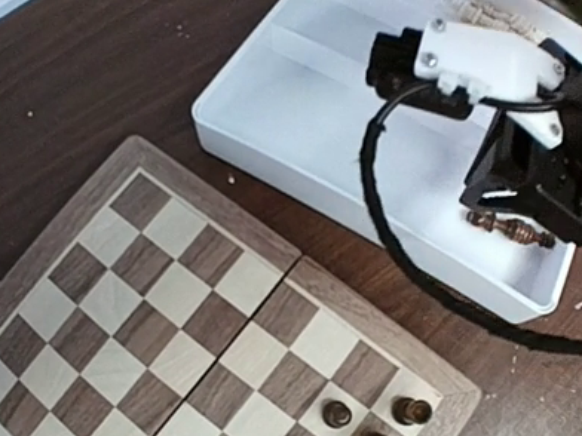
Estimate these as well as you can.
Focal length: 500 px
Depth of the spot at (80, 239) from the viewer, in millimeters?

It's roughly 301mm from the lens.

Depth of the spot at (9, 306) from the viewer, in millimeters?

It's roughly 283mm from the lens.

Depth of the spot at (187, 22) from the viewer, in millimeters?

It's roughly 402mm from the lens.

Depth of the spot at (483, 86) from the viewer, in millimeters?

It's roughly 200mm from the lens.

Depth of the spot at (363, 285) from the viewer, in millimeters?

It's roughly 326mm from the lens.

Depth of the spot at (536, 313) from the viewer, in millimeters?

It's roughly 286mm from the lens.

